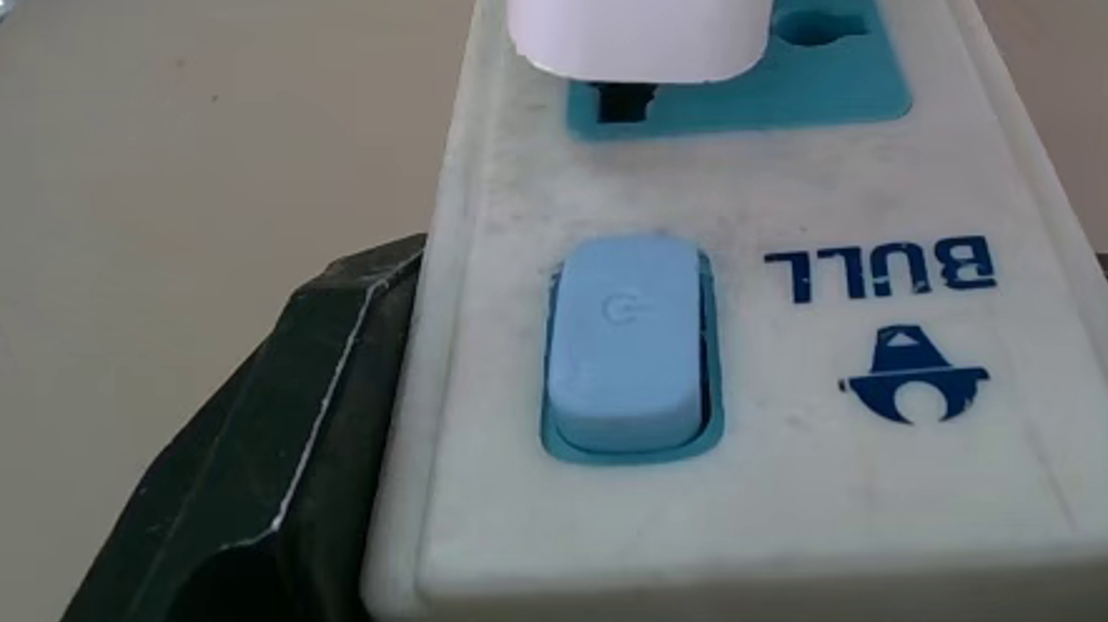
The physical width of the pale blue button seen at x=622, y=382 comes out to 11 millimetres.
